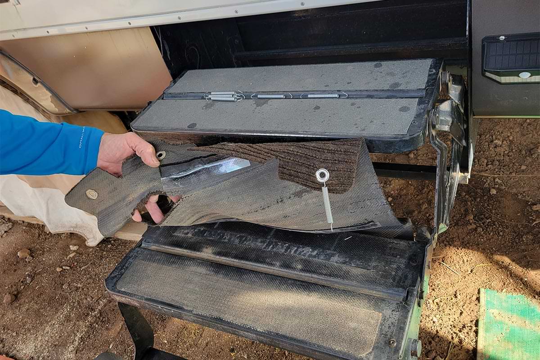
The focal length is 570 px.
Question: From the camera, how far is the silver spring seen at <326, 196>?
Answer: 897 mm

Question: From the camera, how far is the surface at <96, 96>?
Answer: 1356 mm

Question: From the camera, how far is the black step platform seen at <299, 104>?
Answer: 1019 mm

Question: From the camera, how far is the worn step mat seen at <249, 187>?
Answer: 1003 mm

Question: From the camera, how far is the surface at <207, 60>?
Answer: 1304 mm

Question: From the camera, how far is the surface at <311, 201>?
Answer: 963 mm

